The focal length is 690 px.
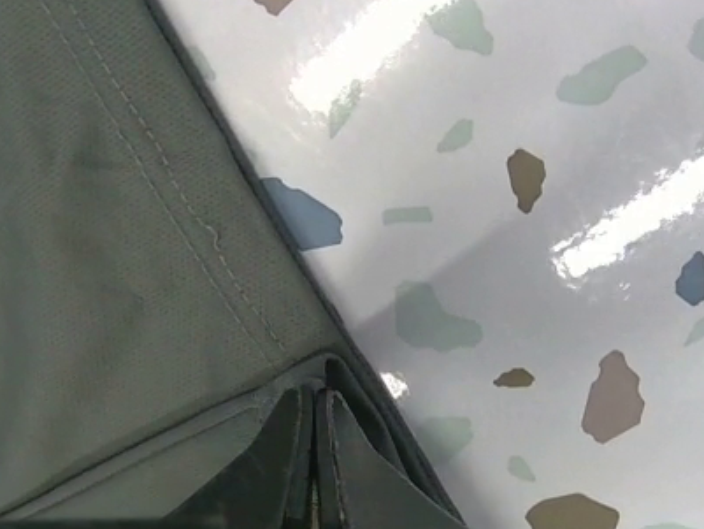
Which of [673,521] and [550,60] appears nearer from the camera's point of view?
[550,60]

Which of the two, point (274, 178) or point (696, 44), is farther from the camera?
point (274, 178)

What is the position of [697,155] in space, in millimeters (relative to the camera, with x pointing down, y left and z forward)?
(-21, -68, 140)

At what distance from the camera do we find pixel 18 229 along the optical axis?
6.68 inches

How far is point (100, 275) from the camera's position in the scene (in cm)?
16.9

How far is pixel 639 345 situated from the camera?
0.152m

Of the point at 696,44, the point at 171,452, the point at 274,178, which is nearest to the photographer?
the point at 696,44

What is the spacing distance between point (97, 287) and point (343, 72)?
8.0cm

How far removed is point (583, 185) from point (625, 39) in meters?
0.028

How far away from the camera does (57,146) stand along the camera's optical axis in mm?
162

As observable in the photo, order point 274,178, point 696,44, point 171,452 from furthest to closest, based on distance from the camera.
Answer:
point 171,452 > point 274,178 > point 696,44

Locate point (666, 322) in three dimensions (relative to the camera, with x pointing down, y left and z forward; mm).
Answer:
(13, -67, 150)

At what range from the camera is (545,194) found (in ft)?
0.481

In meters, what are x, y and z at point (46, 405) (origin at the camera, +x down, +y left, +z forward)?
(0.038, 0.083, 0.182)

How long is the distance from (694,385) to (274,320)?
95mm

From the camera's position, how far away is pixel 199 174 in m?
0.157

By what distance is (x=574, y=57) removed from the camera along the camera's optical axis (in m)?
0.139

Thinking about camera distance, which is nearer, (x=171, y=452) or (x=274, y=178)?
(x=274, y=178)

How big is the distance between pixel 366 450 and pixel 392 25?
0.085m

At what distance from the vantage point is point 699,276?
146 mm

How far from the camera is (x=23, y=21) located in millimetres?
155

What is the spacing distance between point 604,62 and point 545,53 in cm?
1.1
